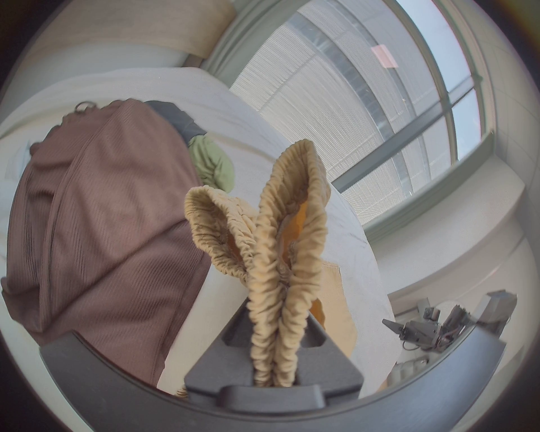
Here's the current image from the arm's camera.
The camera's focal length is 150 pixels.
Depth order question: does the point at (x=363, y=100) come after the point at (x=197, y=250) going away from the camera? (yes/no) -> yes
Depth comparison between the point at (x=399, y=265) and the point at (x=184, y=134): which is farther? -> the point at (x=399, y=265)
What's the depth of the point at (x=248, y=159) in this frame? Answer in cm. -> 41.1 centimeters
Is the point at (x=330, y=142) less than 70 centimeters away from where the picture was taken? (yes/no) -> no
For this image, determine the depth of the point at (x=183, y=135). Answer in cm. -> 21.0 centimeters
